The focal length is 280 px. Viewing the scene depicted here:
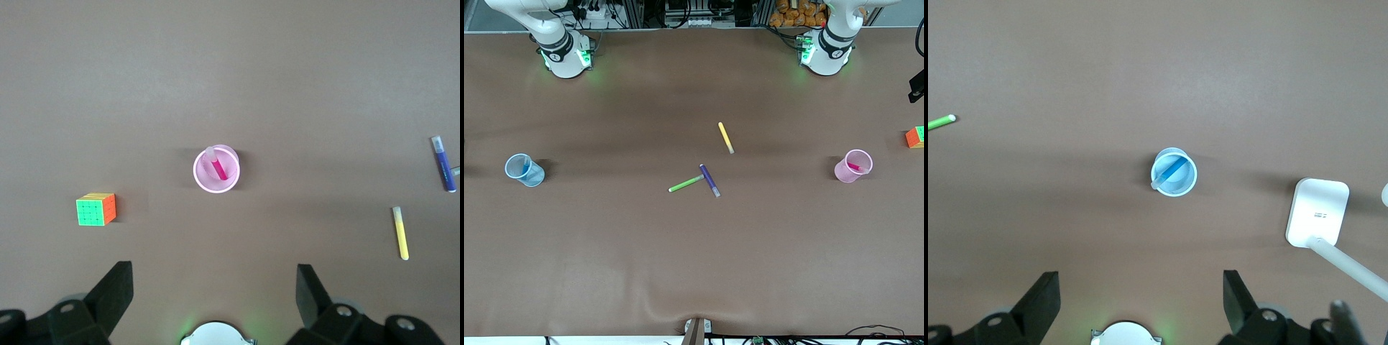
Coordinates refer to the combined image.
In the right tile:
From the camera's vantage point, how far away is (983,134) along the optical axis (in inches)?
24.92

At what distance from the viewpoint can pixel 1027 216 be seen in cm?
66.9

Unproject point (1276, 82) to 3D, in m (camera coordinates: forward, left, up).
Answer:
(0.605, -0.256, 0.200)

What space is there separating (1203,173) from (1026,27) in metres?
0.50

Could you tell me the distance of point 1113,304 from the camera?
712 millimetres

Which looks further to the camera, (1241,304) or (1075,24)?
(1075,24)

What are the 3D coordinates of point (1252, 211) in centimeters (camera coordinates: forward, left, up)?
(66.1, -22.1, -9.0)

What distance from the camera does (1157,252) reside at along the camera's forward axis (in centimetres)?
68.3

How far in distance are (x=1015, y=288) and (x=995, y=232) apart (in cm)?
15.7

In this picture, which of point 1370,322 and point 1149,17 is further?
point 1370,322

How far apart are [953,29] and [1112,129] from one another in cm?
39.7

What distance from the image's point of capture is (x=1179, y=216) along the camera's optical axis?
0.67m

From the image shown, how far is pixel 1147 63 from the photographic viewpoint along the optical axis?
1.971 feet

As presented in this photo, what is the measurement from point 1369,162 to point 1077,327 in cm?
82.5

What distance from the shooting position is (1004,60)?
0.60 metres

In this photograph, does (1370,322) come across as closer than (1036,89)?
No

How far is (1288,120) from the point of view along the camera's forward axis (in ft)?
2.03
